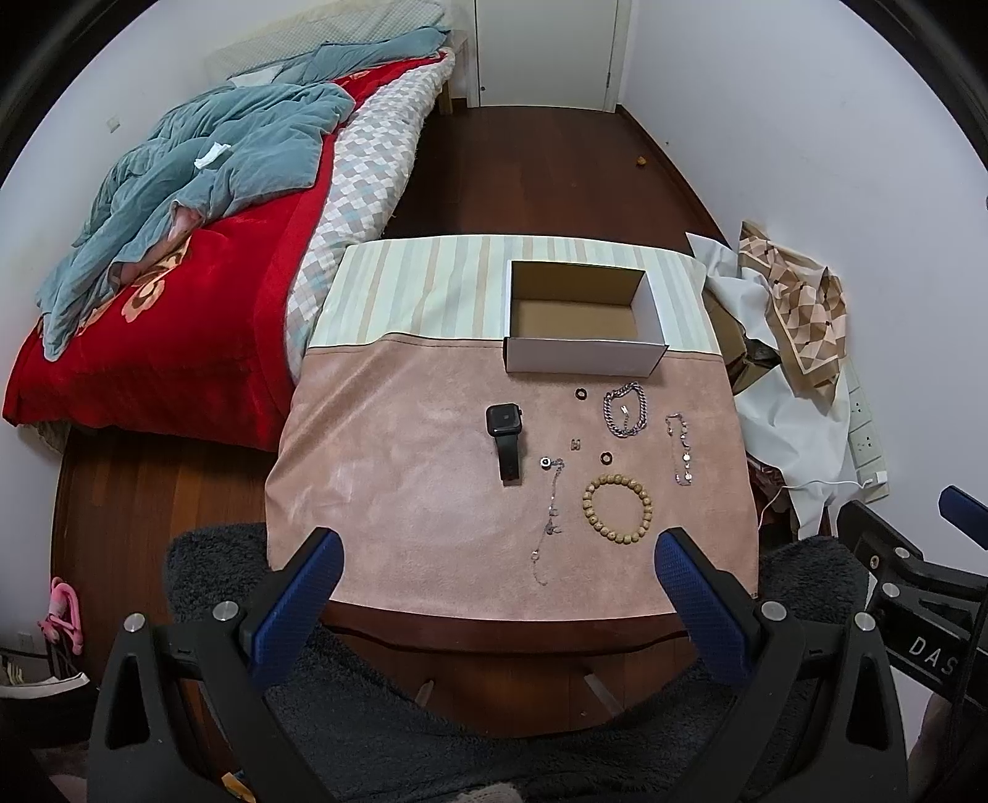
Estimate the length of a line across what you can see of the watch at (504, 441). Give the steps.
Actual size ≈ 8.2 cm
Opposite edges: (503, 404), (507, 484)
Size in the image = √((507 - 503)² + (484 - 404)²) = 80 px
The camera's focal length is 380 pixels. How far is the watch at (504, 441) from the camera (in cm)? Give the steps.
Distance = focal length × actual size / size in the image = 380 × 8.2 / 80 = 38.9 cm
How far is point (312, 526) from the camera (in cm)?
37.2
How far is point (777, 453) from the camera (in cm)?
68.1
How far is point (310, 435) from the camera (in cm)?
41.1
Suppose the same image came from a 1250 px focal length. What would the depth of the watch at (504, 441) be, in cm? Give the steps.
Distance = focal length × actual size / size in the image = 1250 × 8.2 / 80 = 128.1 cm
